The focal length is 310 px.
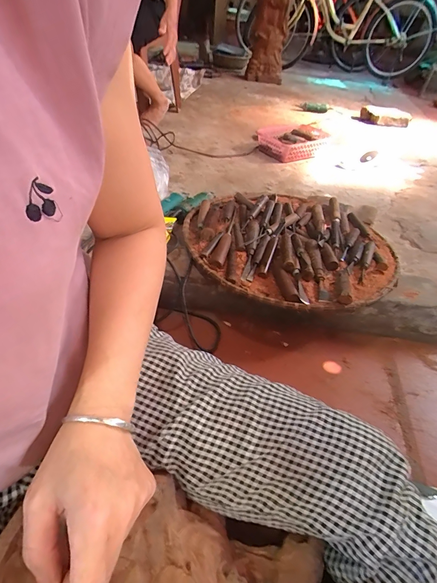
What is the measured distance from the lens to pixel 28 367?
0.654 feet

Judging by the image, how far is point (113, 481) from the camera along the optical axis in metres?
0.216

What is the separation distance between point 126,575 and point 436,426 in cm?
59.9

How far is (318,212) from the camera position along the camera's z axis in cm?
92.0

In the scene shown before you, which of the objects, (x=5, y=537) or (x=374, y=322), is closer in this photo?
(x=5, y=537)

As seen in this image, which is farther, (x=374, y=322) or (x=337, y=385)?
(x=374, y=322)

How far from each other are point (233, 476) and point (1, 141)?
334 millimetres

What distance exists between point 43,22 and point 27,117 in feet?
0.135

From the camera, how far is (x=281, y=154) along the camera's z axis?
1353mm

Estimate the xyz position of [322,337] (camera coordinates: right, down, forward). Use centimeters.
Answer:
(23.3, 10.3, 70.2)

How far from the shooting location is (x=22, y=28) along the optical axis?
142 millimetres

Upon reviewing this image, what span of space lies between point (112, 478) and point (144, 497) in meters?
0.032

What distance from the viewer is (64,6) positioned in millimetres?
141

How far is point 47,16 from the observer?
0.463 ft

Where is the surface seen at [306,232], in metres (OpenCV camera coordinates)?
(0.238, -0.161, 0.844)

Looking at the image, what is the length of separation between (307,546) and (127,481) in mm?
215

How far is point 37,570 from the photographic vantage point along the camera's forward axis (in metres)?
0.203

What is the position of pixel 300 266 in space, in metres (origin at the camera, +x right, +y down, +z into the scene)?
(0.177, -0.053, 0.672)

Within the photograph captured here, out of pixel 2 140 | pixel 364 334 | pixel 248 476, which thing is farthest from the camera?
pixel 364 334

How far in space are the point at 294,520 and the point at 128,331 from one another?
0.814ft

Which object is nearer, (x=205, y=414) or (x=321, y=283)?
(x=205, y=414)

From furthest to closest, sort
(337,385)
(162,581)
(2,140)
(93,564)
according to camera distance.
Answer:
(337,385), (162,581), (93,564), (2,140)

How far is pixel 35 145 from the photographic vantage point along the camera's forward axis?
159mm
